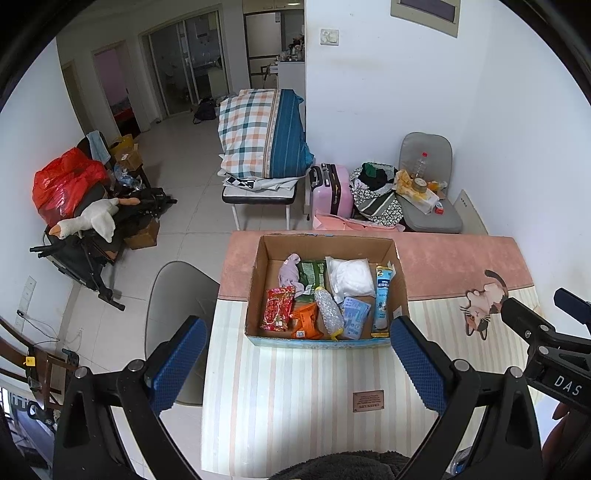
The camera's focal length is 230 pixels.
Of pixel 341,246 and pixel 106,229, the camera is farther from pixel 106,229.
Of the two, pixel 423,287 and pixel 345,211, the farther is pixel 345,211.
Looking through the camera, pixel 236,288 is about 586 mm away.
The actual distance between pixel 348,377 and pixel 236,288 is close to 364 mm.
